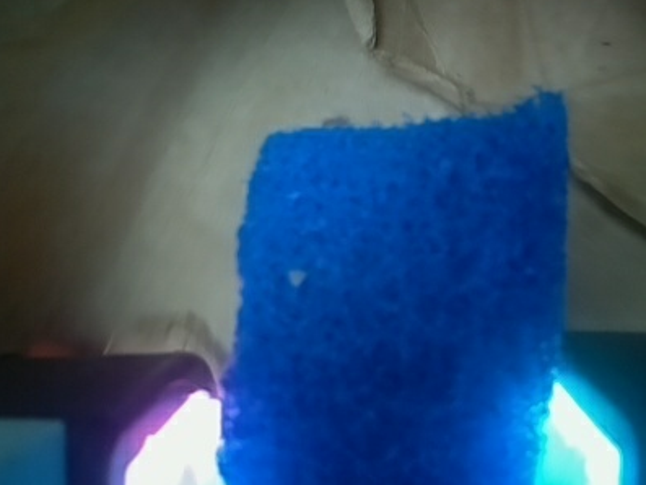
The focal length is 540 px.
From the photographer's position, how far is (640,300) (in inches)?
5.44

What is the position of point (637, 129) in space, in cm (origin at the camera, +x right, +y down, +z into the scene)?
(8.1, -2.9, 13.1)

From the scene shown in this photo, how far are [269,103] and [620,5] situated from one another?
0.10 meters

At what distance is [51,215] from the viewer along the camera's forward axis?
153 millimetres

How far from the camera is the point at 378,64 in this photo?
145mm

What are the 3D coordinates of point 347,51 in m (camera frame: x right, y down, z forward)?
(0.007, -0.053, 0.146)

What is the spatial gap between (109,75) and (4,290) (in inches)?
2.66

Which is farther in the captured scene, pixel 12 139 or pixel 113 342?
pixel 113 342

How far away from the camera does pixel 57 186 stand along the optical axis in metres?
0.15

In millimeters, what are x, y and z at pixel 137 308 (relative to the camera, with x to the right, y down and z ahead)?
(-57, 20, 168)

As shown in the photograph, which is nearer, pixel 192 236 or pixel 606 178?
pixel 606 178

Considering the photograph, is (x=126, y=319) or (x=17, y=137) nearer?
(x=17, y=137)

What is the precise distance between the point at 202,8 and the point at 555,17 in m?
0.10

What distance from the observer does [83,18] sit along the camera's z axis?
0.13m

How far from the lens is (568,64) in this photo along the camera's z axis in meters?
0.13

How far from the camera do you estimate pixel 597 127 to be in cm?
13.3

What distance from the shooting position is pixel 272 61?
5.93 inches

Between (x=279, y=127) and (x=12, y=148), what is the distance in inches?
2.78

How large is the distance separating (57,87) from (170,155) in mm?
35

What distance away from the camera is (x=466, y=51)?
5.41 inches

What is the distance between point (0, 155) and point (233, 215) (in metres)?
0.06
